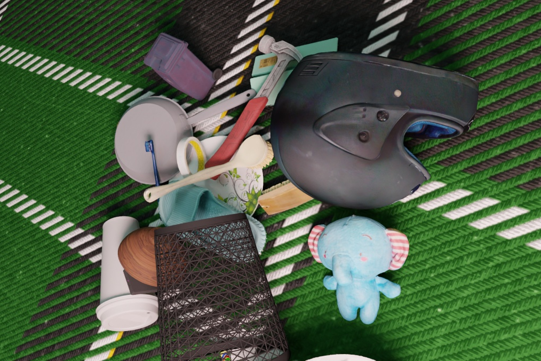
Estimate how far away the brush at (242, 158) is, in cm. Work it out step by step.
Edges: (151, 202), (268, 142)
True size parallel to the image plane ≈ 25.9 cm
Apparent size = sqrt((268 - 151)^2 + (202 - 142)^2) = 131 px
Focal length ≈ 490 px
Depth = focal length * true size / apparent size = 490 * 25.9 / 131 = 96.9 cm
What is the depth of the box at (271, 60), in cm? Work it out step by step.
Edges: (268, 97), (338, 38)
True size parallel to the image plane ≈ 19.1 cm
Apparent size = sqrt((338 - 268)^2 + (97 - 38)^2) = 92 px
Depth = focal length * true size / apparent size = 490 * 19.1 / 92 = 101.7 cm
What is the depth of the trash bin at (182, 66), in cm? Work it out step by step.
Edges: (153, 43), (211, 87)
True size parallel to the image plane ≈ 16.5 cm
Apparent size = sqrt((211 - 153)^2 + (87 - 43)^2) = 73 px
Depth = focal length * true size / apparent size = 490 * 16.5 / 73 = 110.8 cm
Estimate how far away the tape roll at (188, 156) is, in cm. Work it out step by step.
Edges: (191, 136), (190, 174)
True size parallel to the image plane ≈ 7.9 cm
Apparent size = sqrt((191 - 190)^2 + (174 - 136)^2) = 38 px
Depth = focal length * true size / apparent size = 490 * 7.9 / 38 = 101.9 cm
